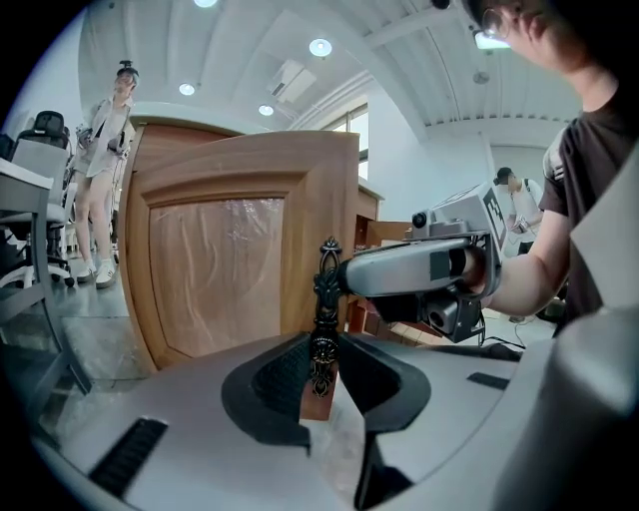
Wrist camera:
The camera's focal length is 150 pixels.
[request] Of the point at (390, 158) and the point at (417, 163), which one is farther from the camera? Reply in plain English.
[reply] I'd go with the point at (390, 158).
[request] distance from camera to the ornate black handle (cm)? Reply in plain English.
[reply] Maybe 9.4 cm.
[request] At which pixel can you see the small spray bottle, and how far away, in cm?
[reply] I can't answer that: there isn't a small spray bottle in the photo.
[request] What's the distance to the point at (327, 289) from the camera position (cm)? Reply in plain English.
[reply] Its depth is about 9.4 cm.
